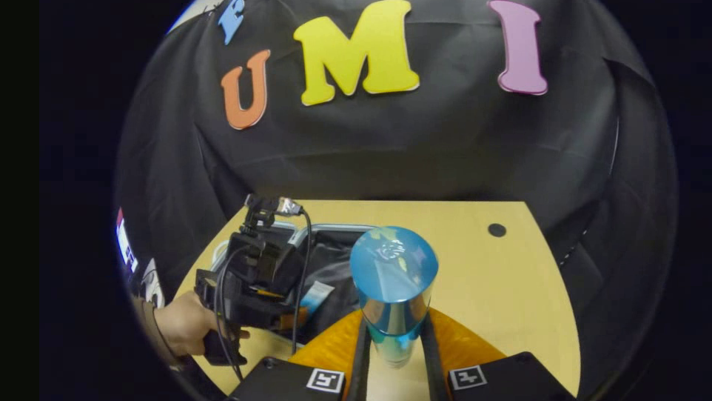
Does the photo show a tube?
Answer:
Yes.
Along the viewing direction, how far away is the table at pixel (x=505, y=287)?
Answer:
406 millimetres.
shiny blue bottle visible?
Answer:
Yes.
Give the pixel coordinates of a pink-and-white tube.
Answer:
No pink-and-white tube in view, so I can't say.
